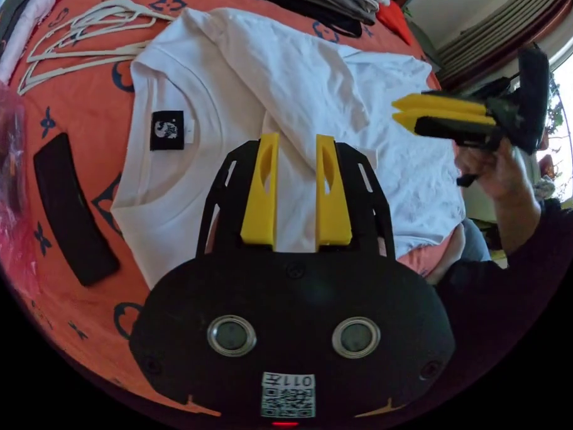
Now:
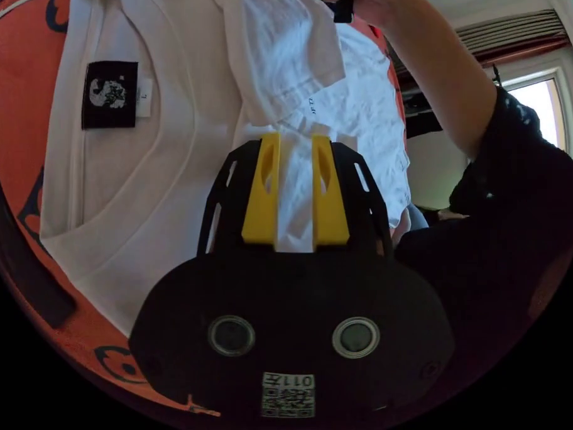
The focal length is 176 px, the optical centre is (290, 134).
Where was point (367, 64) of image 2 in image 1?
[394, 77]
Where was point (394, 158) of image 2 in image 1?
[440, 169]
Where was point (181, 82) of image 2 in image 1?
[213, 119]
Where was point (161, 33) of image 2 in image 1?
[197, 88]
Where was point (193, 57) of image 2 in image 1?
[221, 101]
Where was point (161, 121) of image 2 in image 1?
[200, 144]
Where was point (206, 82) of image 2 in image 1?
[231, 117]
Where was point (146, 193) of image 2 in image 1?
[188, 189]
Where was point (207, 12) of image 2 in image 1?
[229, 67]
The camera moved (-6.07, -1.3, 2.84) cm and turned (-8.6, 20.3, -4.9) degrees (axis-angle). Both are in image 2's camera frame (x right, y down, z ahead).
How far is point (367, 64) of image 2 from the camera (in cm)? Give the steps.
Match in image 1: (394, 77)
Lens distortion: too large to triangulate
Estimated depth ≈ 40.3 cm
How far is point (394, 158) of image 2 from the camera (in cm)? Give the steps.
Match in image 1: (440, 169)
Lens distortion: too large to triangulate
Estimated depth ≈ 42.5 cm
